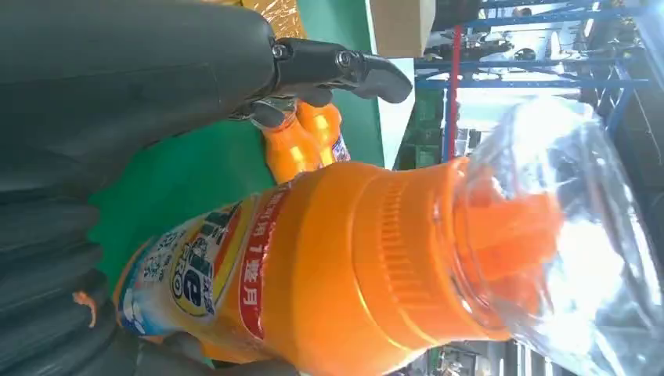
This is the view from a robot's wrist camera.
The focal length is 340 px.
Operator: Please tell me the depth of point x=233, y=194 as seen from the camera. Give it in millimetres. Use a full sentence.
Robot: In camera coordinates, point x=233, y=194 has a depth of 409 millimetres.
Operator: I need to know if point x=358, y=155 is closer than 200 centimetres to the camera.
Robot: yes
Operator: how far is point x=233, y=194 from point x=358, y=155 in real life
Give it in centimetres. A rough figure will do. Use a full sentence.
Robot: Point x=358, y=155 and point x=233, y=194 sit about 52 centimetres from each other.
